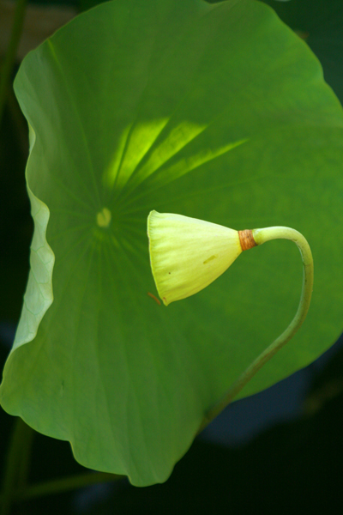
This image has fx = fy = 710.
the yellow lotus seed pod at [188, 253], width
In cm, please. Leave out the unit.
8.2
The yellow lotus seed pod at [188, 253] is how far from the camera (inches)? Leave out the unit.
25.2
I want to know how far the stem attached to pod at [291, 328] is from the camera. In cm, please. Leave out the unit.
71.8
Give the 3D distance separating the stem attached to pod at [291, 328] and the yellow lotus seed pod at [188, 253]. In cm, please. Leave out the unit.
15.2
